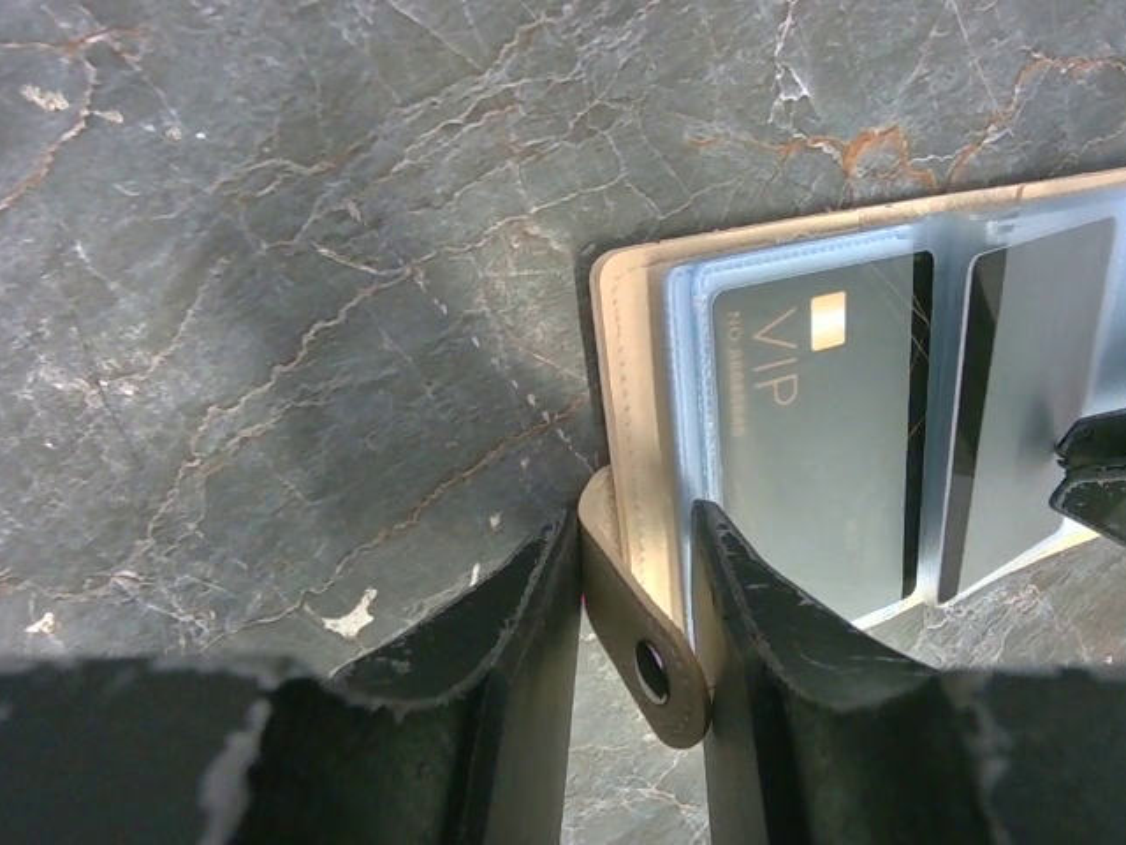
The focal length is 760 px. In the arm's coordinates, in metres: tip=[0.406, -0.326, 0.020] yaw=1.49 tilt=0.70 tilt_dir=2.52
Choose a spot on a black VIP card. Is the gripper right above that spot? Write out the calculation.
Black VIP card: pixel (820, 333)
Spot straight below the gripper: (624, 510)
Error right in the picture ≈ 0.044 m
Error up in the picture ≈ 0.033 m
Picture right, in the arm's axes = (cos(yaw), sin(yaw)) = (cos(1.49), sin(1.49)) = (0.081, 0.997)
Picture up, in the arm's axes = (-sin(yaw), cos(yaw)) = (-0.997, 0.081)
Move = error right × picture right + error up × picture up = 0.044 × (0.081, 0.997) + 0.033 × (-0.997, 0.081) = (-0.029, 0.047) m
New position = tip + move = (0.406, -0.326) + (-0.029, 0.047) = (0.377, -0.279) m
Length of the move = √((-0.029)² + 0.047²) = 0.055 m
Lined up (within 0.02 m)? 0.055 ≥ 0.02, so no
